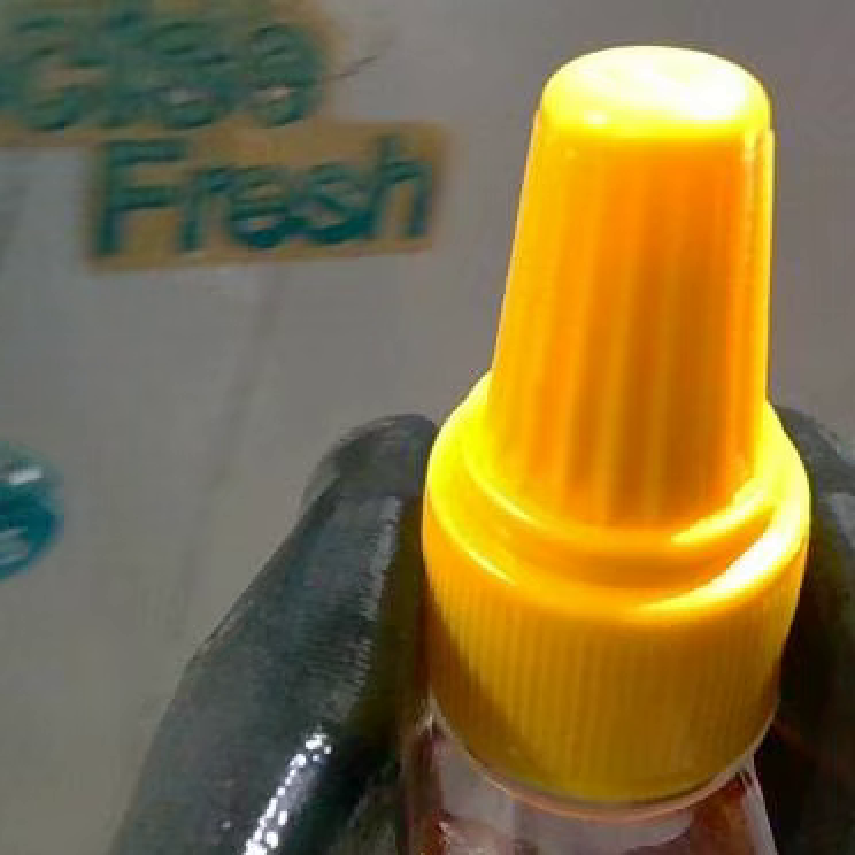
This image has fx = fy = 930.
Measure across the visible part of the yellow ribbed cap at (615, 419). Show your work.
Actual size ≈ 5.3 cm
Opposite edges: (615, 49), (615, 800)
Apparent size = 800 − 49 = 751 px
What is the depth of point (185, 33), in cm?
25.5
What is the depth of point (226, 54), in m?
0.261
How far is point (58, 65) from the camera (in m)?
0.249
